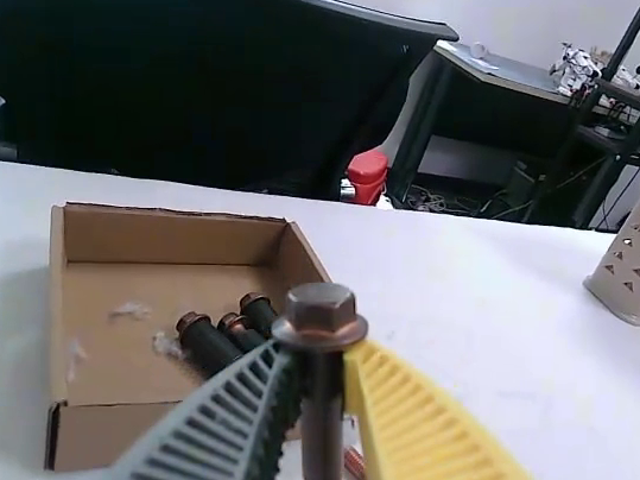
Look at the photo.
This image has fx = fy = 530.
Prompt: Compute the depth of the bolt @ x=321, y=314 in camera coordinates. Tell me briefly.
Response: About 0.4 feet.

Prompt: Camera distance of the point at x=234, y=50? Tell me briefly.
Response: The camera is 2.1 feet from the point at x=234, y=50.

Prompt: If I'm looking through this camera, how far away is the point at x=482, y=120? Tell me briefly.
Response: It's about 8.2 feet away.

